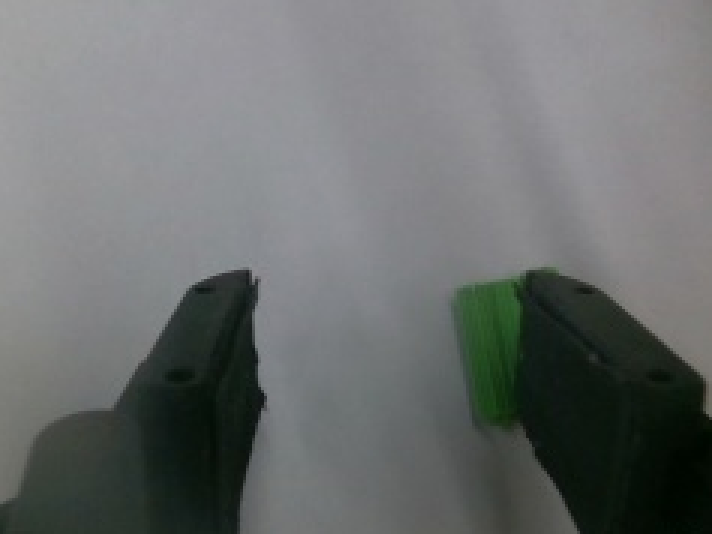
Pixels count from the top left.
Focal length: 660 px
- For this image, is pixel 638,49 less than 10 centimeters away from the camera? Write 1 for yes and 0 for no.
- 0
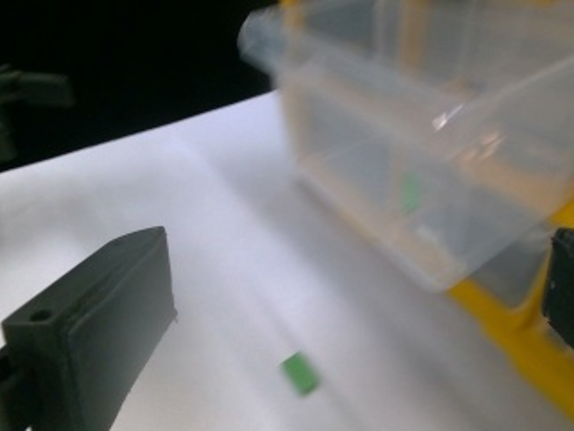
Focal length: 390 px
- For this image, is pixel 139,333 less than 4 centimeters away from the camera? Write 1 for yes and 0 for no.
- 0
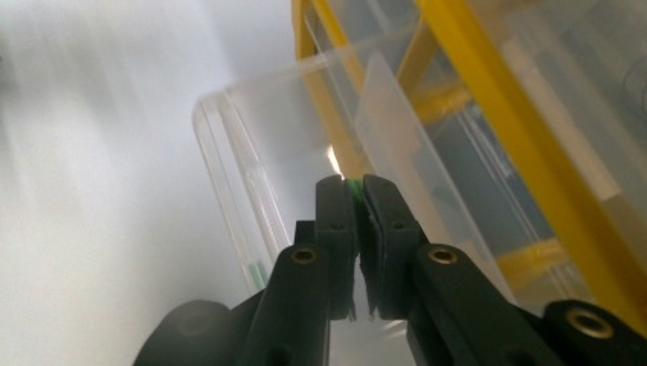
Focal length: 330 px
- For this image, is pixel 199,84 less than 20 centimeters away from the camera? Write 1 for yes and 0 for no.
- 0
